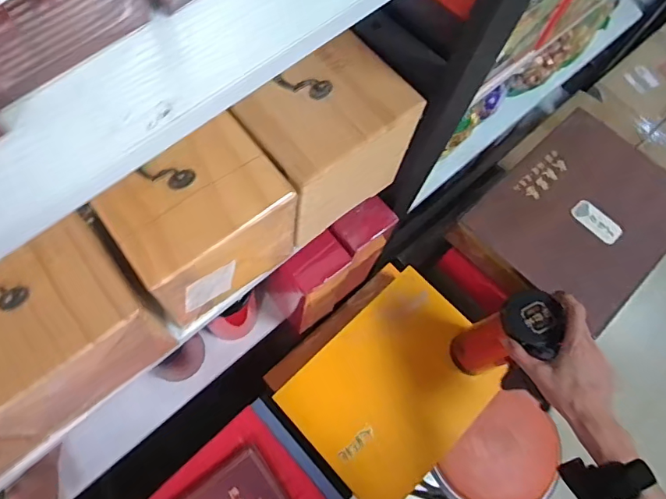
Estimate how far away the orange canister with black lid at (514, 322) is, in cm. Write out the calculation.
Endpoints: (451, 341), (566, 319)
True size ≈ 17.5 cm
Size in pixels = √((566 − 451)² + (341 − 319)²) = 117 px
Focal length ≈ 470 px
Depth = focal length × true size / size in pixels = 470 × 17.5 / 117 = 70.3 cm
